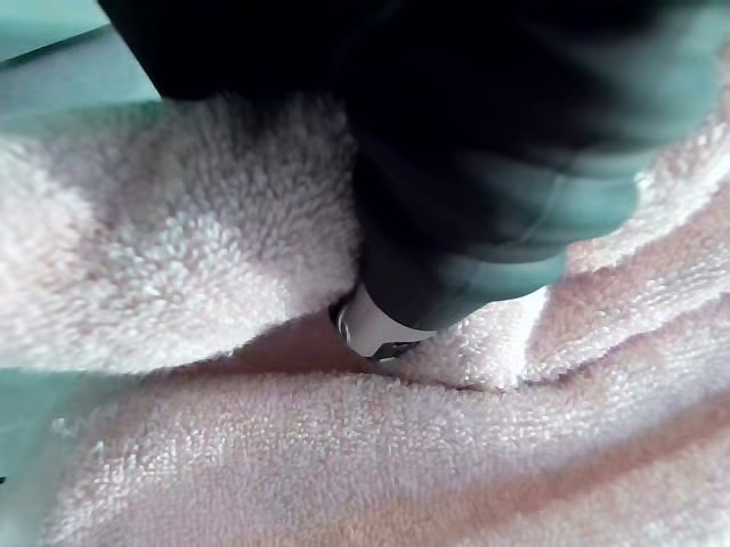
**Which is nearer to the camera, would you say: point (152, 478) or point (521, 260)? Tell me briefly.**
In the comparison between point (152, 478) and point (521, 260), the closer to the camera is point (521, 260).

**Calculate the distance from point (61, 267) to point (59, 122). In cm, please. Tell me briefly.**
Point (61, 267) and point (59, 122) sit about 3.2 cm from each other.

**Is it more than 4 cm from the camera to point (59, 122)? Answer yes or no.**
yes

**Say the depth of point (211, 448). In cm, please. Tell me briefly.**
From the lens, point (211, 448) is about 10.3 cm away.

